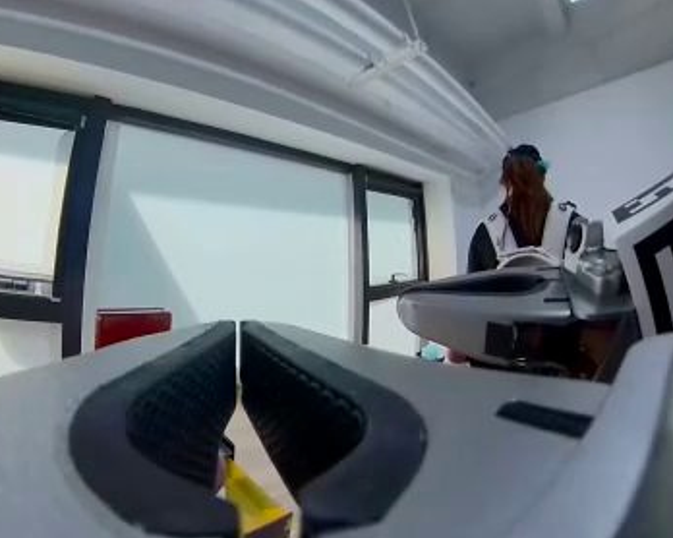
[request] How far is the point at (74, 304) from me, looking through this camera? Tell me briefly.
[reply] The point at (74, 304) has a depth from the camera of 0.831 metres.
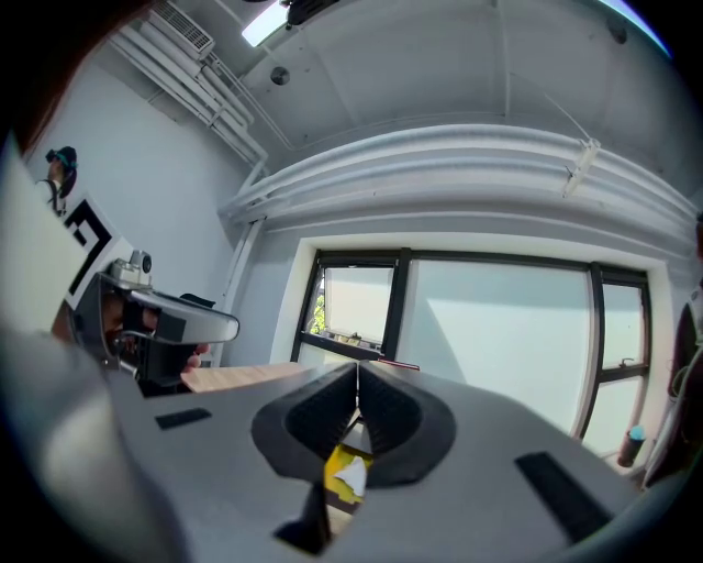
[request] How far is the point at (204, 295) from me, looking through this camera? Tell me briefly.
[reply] The point at (204, 295) has a depth from the camera of 1.464 metres.
